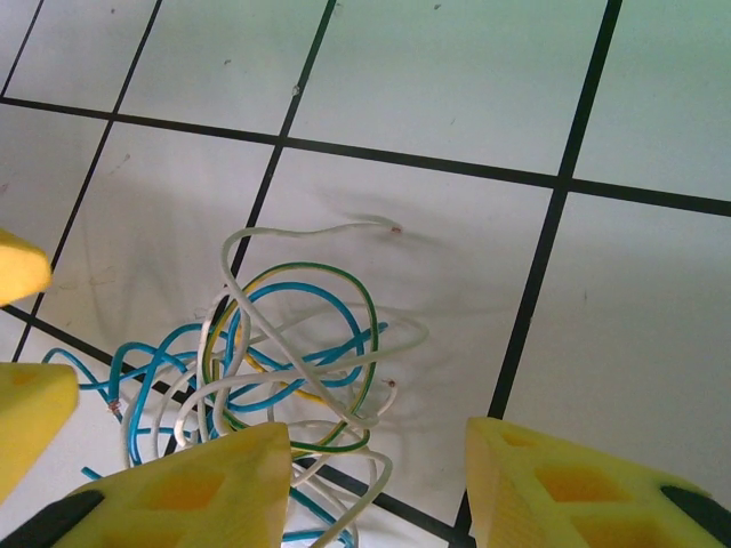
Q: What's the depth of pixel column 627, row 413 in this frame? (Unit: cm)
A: Close to 10.9 cm.
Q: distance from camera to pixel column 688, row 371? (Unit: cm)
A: Looks like 10.6 cm.
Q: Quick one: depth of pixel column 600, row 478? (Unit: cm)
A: 6.8 cm or so.
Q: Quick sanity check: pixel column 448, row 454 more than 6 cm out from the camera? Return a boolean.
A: True
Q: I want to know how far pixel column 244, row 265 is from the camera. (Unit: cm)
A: Maybe 16.2 cm.
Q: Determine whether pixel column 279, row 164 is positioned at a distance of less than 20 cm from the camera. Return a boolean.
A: True
